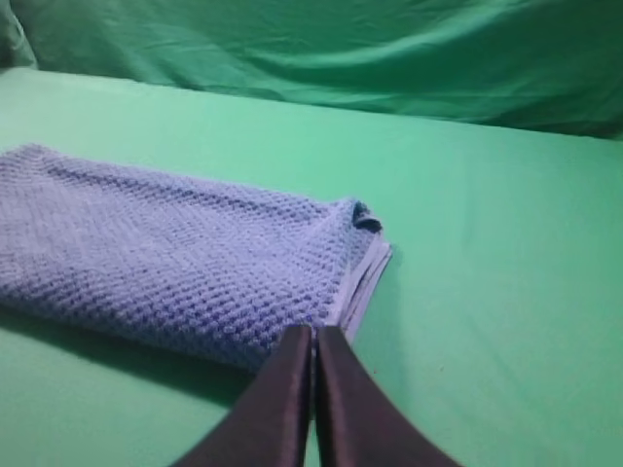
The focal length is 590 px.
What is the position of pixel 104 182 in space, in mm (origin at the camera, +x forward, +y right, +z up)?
(508, -168, 58)

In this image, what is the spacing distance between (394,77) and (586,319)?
1.524ft

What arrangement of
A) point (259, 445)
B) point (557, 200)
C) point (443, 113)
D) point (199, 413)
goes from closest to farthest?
point (259, 445) → point (199, 413) → point (557, 200) → point (443, 113)

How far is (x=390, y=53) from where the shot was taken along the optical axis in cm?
74.9

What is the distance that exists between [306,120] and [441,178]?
19.2 centimetres

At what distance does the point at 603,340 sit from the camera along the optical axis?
1.204ft

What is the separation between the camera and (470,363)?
0.35 meters

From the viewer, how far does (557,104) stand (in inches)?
27.41

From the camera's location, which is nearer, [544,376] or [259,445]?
[259,445]

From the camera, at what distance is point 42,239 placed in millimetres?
423

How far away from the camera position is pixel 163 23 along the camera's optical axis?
2.850ft

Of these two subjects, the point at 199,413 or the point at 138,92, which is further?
the point at 138,92

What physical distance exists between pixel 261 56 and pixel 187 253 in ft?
1.66

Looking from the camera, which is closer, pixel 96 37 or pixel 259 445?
pixel 259 445

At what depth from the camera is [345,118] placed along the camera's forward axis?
68.1 cm

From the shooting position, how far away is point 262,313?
323 mm

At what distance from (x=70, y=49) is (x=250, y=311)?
0.80m

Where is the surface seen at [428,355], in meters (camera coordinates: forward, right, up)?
(0.350, 0.075, -0.062)

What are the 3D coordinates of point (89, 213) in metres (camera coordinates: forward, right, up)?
(0.464, -0.165, 0.029)

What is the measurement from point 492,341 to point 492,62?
45.4 cm

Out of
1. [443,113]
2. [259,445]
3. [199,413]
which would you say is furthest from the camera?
[443,113]

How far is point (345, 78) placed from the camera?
786mm

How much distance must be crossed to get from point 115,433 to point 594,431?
24.5 centimetres
